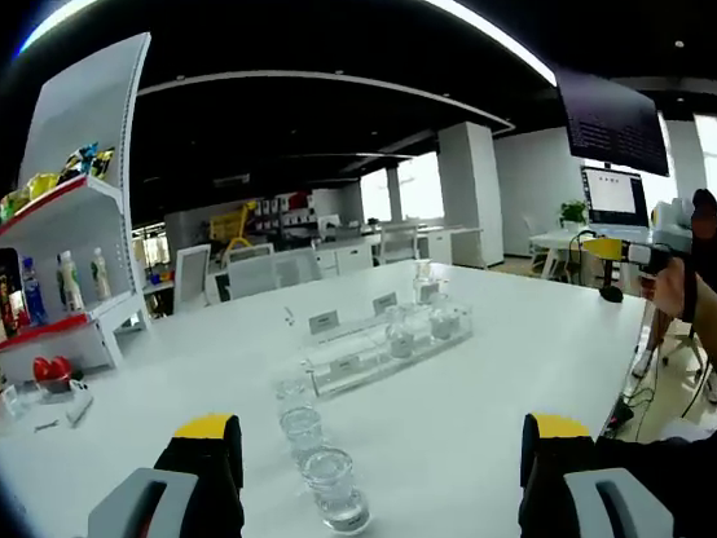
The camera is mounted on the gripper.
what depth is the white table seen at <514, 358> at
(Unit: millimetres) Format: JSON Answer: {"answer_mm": 401}
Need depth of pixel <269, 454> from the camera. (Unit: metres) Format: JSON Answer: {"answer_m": 0.268}
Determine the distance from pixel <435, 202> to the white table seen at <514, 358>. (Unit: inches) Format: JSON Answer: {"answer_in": 224.8}
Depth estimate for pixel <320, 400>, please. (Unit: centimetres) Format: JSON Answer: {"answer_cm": 38.2}
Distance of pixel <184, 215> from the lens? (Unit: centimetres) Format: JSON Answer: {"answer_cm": 537.3}
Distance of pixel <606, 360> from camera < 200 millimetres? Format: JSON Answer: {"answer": false}
